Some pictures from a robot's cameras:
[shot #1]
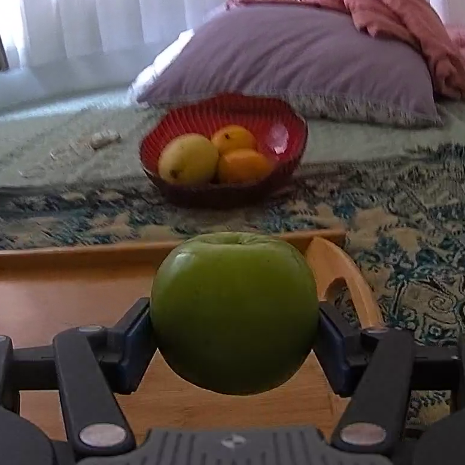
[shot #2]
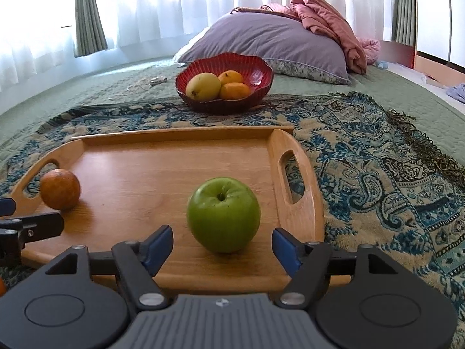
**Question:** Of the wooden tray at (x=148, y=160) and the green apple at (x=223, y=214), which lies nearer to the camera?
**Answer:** the green apple

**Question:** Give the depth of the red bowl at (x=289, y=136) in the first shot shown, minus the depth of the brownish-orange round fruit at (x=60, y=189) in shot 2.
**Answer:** 35.4 centimeters

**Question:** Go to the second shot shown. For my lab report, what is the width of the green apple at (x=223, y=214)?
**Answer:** 5.6 centimeters

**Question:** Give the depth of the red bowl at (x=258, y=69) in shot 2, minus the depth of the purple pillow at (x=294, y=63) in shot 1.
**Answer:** -36.6 centimeters

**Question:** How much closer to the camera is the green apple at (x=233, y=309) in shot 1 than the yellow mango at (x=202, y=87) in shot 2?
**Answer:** 35.2 centimeters

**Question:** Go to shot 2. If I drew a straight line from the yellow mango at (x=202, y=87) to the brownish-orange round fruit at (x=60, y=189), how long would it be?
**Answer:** 33.8 centimeters

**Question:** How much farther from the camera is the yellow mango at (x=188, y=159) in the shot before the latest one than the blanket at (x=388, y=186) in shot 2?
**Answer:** 28.7 centimeters

